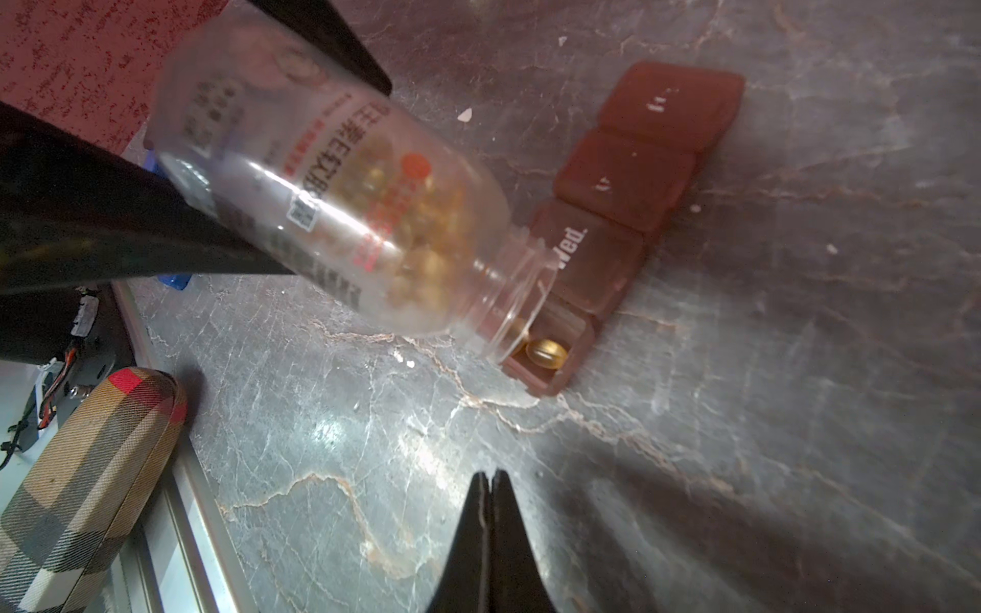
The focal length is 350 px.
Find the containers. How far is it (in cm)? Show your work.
Location: (636, 175)
Edge pixels: (505, 372), (694, 67)
Size in pixels = sqrt((694 - 505)**2 + (372 - 67)**2) = 359 px
True size ~ 11.4 cm
Depth = focal length * true size / size in pixels = 350 * 11.4 / 359 = 11.1 cm
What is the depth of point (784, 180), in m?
0.11
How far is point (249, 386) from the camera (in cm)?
19.6
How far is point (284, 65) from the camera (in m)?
0.07
